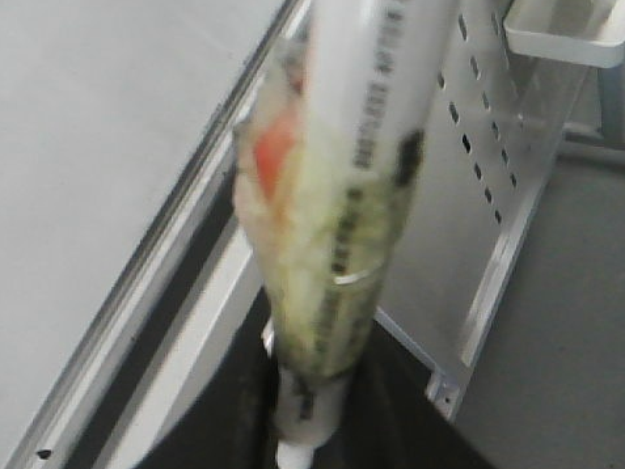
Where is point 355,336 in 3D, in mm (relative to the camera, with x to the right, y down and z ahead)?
(6, 15, 98)

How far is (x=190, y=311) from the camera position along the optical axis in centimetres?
26.7

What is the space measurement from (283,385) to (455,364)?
1.507 feet

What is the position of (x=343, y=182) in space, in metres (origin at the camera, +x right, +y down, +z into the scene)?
(0.004, -0.006, 0.076)

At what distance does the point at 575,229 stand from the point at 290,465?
976 millimetres

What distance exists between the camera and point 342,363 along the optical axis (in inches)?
3.99

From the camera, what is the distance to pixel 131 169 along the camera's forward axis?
21.3 centimetres

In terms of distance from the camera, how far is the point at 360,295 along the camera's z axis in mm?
91

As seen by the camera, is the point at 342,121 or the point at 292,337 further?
the point at 292,337

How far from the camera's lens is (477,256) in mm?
556

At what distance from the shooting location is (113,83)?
0.197 m

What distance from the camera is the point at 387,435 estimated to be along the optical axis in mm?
81

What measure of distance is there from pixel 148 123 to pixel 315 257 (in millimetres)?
145

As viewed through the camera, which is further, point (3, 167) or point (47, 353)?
point (47, 353)

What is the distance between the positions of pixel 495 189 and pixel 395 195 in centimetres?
49.6

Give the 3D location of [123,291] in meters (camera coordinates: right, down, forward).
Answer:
(-0.065, 0.019, 0.225)

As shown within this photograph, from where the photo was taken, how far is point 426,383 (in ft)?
1.769

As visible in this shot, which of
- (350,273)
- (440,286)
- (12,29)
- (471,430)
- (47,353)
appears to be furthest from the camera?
(471,430)

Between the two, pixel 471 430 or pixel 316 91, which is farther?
pixel 471 430

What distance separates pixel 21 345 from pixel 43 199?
4.5cm

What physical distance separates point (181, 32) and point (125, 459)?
0.160m

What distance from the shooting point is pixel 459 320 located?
55.8 centimetres

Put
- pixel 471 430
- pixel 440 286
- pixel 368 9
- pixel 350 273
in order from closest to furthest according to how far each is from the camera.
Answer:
pixel 368 9 → pixel 350 273 → pixel 440 286 → pixel 471 430
